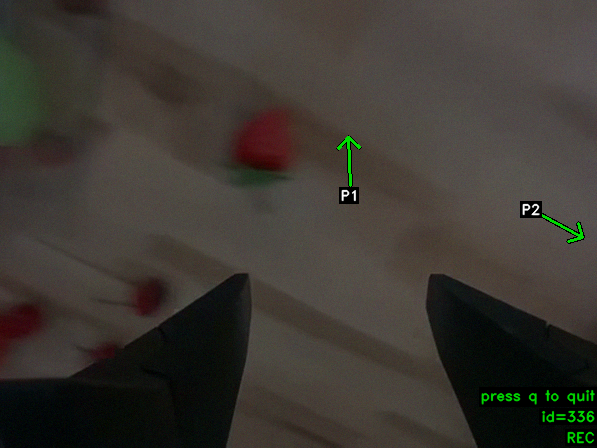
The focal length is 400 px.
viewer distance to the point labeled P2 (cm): 22.6
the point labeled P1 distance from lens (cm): 21.7
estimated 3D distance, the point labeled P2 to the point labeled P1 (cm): 14.7
